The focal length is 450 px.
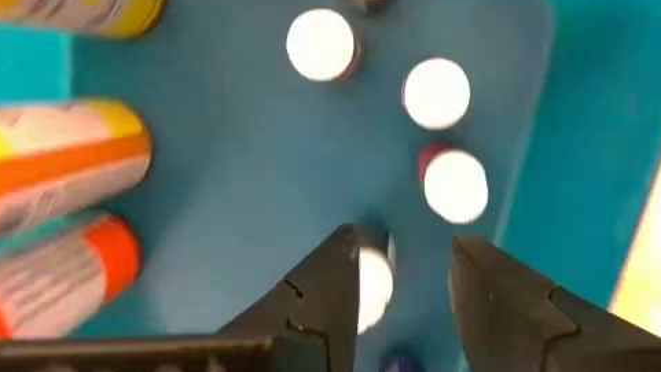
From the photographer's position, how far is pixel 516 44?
0.145 metres

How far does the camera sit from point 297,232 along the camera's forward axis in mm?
173

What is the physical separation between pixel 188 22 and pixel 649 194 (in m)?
0.150

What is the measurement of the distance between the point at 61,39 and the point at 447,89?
14.2 centimetres

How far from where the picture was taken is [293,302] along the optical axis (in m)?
0.068

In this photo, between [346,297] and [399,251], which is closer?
[346,297]

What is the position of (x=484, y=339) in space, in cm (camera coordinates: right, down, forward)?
(2.8, 2.8, 7.9)

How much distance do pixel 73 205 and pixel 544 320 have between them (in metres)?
0.130

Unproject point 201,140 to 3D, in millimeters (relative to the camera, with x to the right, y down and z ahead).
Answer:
(-48, -17, 170)

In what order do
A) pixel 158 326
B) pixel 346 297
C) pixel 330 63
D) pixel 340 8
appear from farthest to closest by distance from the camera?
pixel 158 326 > pixel 340 8 > pixel 330 63 > pixel 346 297

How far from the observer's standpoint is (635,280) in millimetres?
159

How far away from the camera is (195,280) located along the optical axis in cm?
18.5

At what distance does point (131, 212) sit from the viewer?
0.181m

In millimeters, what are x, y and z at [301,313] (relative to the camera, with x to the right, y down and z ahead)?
(-4, 18, 65)

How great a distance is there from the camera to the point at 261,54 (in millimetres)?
158

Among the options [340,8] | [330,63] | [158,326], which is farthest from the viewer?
[158,326]

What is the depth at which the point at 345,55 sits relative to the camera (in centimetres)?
11.9

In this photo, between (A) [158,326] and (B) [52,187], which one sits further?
(A) [158,326]

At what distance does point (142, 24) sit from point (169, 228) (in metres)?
0.076

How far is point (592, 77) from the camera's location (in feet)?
0.386

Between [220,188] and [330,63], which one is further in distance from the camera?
[220,188]

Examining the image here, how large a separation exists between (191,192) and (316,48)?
8.6 centimetres

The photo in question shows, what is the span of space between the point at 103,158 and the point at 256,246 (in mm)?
62
